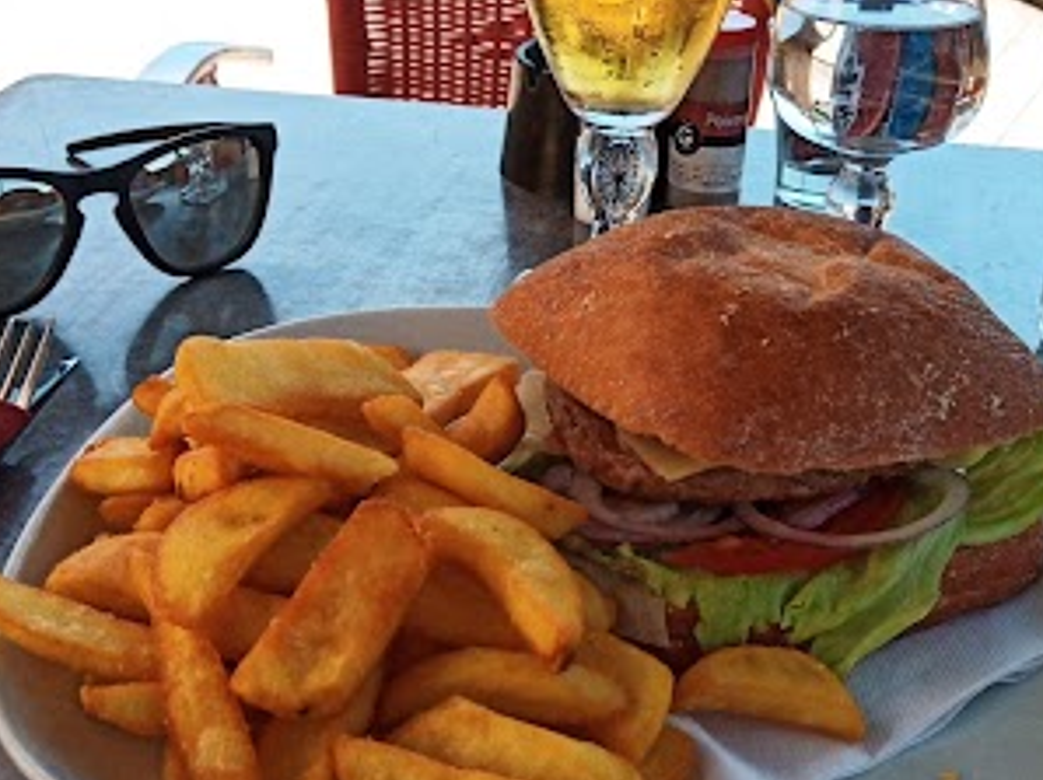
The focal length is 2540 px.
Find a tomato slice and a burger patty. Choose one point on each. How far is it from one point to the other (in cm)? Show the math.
Tomato slice: pixel (792, 547), depth ~ 55.1 cm
Burger patty: pixel (694, 491), depth ~ 55.1 cm
Offset in the image plane ~ 2.5 cm
Depth offset = 55.1 - 55.1 = 0.0 cm
Total distance = sqrt(offset in the image plane**2 + depth offset**2) = sqrt(2.5**2 + 0.0**2) = 2.5 cm
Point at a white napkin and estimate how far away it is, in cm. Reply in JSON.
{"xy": [922, 676], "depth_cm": 54.2}
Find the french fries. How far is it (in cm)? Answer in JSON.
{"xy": [558, 771], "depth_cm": 46.2}
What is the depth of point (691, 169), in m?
0.763
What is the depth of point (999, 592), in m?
0.565
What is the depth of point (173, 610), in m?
0.486
